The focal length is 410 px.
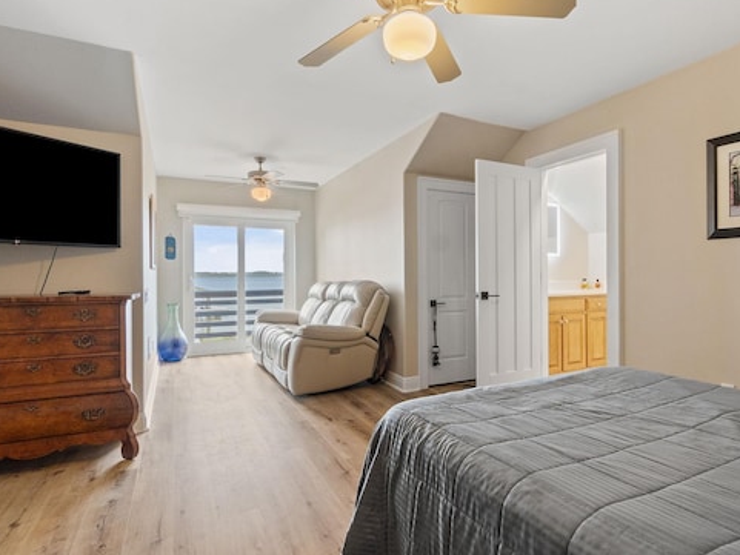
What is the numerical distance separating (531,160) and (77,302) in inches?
137

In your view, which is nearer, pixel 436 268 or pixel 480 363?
pixel 480 363

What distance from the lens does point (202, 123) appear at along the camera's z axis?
369cm

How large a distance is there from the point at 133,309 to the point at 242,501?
1.74 meters

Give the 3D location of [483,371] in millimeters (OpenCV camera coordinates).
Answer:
(940, 767, 3298)

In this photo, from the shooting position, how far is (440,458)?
1.10 meters

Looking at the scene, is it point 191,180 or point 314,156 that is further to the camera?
point 191,180

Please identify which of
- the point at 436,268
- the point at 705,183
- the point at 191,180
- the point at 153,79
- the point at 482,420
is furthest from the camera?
the point at 191,180

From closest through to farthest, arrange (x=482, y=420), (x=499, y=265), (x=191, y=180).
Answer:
(x=482, y=420) < (x=499, y=265) < (x=191, y=180)

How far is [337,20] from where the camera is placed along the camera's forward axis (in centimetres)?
214

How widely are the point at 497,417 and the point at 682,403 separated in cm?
67

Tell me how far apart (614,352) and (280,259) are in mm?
4849

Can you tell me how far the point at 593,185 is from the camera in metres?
4.64

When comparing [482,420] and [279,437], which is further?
[279,437]

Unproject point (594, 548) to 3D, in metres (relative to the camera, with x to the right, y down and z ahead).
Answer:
(0.39, 0.47, 0.69)

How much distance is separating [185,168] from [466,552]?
538cm

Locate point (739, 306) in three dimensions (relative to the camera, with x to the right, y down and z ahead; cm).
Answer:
(210, 17, 218)

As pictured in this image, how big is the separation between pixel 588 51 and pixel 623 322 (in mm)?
1769

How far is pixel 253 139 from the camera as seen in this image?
161 inches

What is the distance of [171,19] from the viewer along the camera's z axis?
7.07 ft

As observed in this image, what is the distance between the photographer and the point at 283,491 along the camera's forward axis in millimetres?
2140

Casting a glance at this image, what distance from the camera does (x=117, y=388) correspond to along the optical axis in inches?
99.2

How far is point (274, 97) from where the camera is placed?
123 inches
